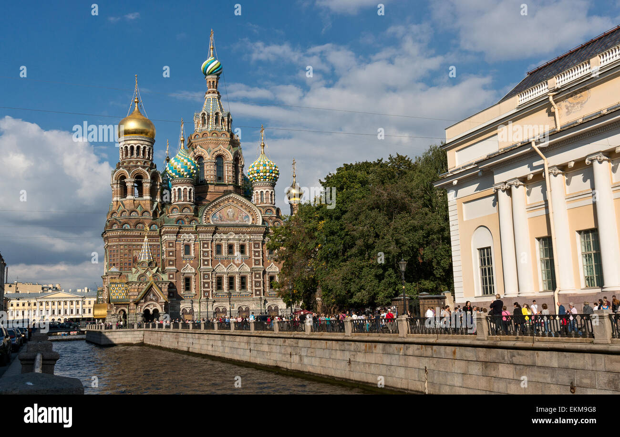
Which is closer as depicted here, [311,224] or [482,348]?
[482,348]

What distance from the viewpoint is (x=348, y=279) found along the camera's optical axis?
33.1 m

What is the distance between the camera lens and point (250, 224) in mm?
72000

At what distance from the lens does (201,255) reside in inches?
2719

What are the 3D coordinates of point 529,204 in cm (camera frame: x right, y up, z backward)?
(798, 51, -2077)

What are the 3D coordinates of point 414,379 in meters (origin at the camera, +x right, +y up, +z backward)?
(3.30, -5.05, -17.95)

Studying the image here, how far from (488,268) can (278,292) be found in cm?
2763

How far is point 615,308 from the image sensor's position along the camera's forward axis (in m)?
15.4

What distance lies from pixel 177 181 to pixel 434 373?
2321 inches

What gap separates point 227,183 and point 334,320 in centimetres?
5405

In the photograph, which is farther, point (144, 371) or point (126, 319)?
point (126, 319)

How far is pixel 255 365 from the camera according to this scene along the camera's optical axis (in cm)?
3017

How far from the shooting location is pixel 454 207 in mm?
24891

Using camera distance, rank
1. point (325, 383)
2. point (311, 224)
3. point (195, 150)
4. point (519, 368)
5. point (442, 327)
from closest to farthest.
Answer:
point (519, 368), point (442, 327), point (325, 383), point (311, 224), point (195, 150)

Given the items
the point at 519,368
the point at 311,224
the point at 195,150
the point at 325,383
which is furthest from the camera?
the point at 195,150

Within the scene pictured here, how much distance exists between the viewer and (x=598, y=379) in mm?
12000

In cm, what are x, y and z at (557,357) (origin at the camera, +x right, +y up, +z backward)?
(564, -316, -1302)

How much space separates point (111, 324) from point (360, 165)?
35617 millimetres

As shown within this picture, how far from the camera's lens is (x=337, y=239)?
36.6 metres

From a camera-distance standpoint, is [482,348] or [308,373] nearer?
[482,348]

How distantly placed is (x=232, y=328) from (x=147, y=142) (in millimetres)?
46779

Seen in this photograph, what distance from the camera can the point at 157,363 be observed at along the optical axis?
3500 centimetres
